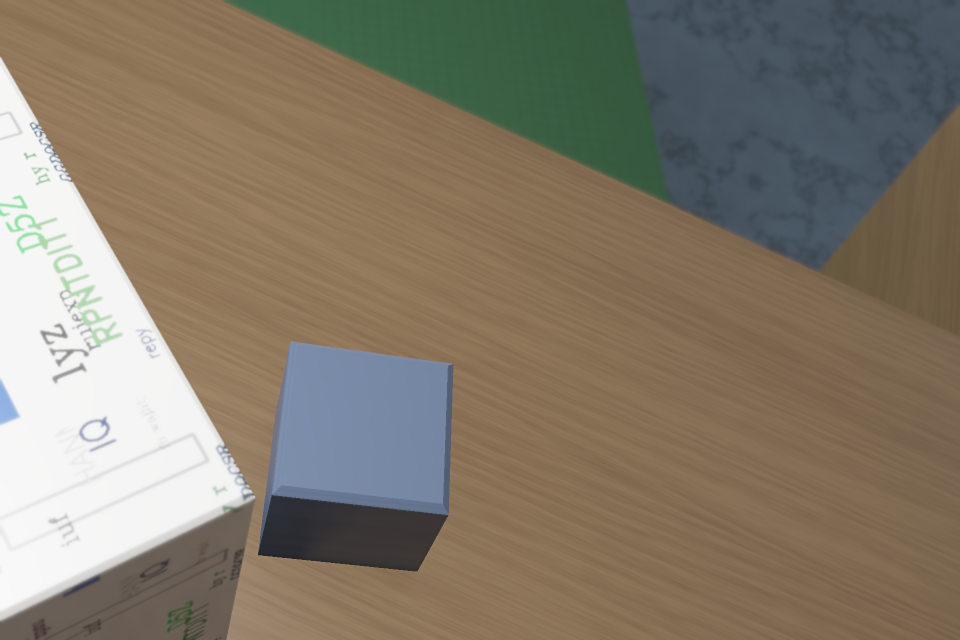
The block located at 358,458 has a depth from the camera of 0.202 m.
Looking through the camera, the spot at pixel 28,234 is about 0.156 m away.
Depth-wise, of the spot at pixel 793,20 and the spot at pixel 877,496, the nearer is the spot at pixel 877,496.
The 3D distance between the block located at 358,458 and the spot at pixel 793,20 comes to 2.350 m.
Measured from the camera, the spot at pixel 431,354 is 0.253 m away.
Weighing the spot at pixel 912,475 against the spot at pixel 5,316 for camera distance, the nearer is the spot at pixel 5,316.
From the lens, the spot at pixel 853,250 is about 0.540 m away.
